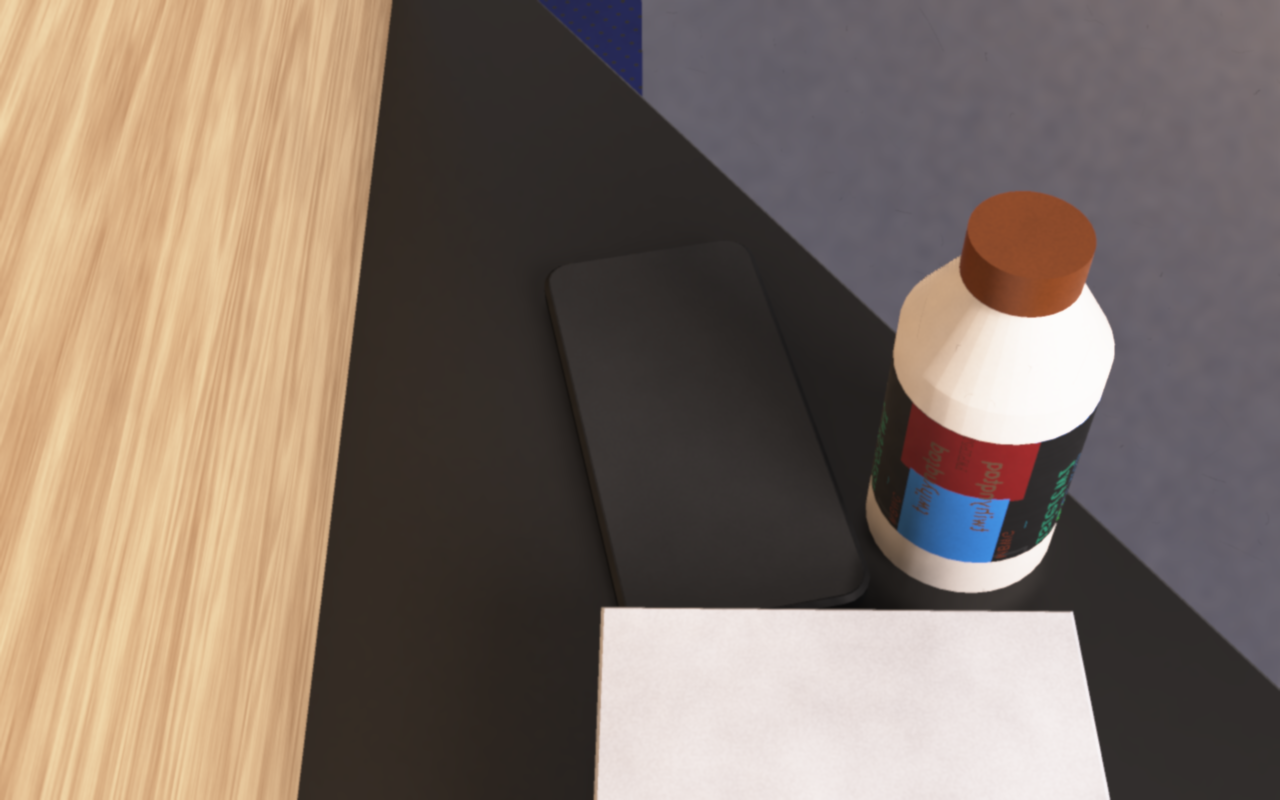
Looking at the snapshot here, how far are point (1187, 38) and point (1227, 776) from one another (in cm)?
42.0

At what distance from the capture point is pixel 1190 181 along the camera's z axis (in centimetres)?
73.5

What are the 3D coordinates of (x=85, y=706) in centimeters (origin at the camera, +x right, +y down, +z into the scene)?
(-8.8, 4.8, 23.7)

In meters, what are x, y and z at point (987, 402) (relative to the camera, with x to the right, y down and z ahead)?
(0.084, 0.001, 0.364)

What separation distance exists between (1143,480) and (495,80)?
488 millimetres

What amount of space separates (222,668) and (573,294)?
205mm

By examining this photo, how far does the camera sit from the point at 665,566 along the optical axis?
420 millimetres

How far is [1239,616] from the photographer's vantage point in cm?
85.2

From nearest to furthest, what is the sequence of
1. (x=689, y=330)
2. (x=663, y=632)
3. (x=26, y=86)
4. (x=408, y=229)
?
(x=26, y=86) < (x=663, y=632) < (x=689, y=330) < (x=408, y=229)

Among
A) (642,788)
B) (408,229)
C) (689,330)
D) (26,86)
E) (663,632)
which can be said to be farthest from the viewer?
(408,229)

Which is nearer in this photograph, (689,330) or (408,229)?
(689,330)

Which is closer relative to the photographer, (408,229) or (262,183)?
(262,183)

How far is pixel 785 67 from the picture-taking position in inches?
39.29

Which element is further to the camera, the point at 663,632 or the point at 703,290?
the point at 703,290

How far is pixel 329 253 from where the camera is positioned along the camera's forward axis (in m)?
0.454

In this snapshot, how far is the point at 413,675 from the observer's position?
0.408 metres

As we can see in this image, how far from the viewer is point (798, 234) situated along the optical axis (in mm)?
1082

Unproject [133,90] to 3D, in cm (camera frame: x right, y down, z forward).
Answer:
(-9.2, -5.6, 27.1)

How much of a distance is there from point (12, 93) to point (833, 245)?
2.835ft

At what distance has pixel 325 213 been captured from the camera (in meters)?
0.450

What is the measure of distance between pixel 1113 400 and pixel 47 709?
736 mm

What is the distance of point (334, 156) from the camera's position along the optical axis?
1.536ft

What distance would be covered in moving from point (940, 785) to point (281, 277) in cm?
20.6
